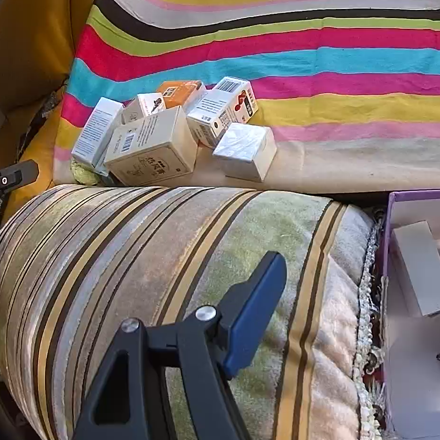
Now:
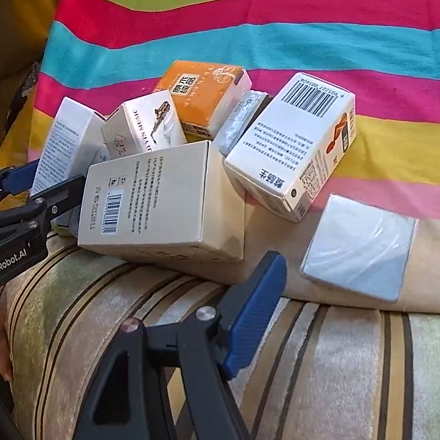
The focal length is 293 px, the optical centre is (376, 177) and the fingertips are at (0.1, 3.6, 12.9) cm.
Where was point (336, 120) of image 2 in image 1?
[238, 93]
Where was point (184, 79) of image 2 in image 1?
[169, 89]
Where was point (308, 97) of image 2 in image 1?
[227, 85]
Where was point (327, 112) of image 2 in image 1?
[235, 90]
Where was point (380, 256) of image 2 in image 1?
[245, 146]
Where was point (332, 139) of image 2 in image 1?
[237, 103]
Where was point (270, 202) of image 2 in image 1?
[207, 138]
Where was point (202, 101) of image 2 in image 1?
[179, 98]
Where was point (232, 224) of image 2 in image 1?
[188, 149]
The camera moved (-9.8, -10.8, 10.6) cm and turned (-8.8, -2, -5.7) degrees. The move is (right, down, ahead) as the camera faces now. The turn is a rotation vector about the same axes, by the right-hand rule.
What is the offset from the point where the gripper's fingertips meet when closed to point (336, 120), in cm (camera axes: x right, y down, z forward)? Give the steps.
In image 1: (238, 93)
Lens distortion: too large to triangulate
Depth ≈ 14.2 cm
Right of the camera = (x - centre x) * depth / focal length = (336 - 376) * 14.2 / 293 = -1.9 cm
Down from the camera = (y - centre y) * depth / focal length = (120 - 177) * 14.2 / 293 = -2.8 cm
Offset = (right, down, depth) - fingertips = (-1.9, -2.8, 14.2) - (0.1, 3.6, 12.9) = (-2.0, -6.4, 1.3) cm
Between the fingers? no
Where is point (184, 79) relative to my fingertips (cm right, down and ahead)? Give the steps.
In image 1: (169, 89)
Lens distortion: too large to triangulate
Depth ≈ 16.6 cm
Right of the camera ≈ -13.5 cm
Down from the camera ≈ -6.9 cm
Offset = (right, down, depth) - fingertips = (-13.5, -6.9, 16.6) - (0.1, 3.6, 12.9) = (-13.6, -10.5, 3.7) cm
Between the fingers? no
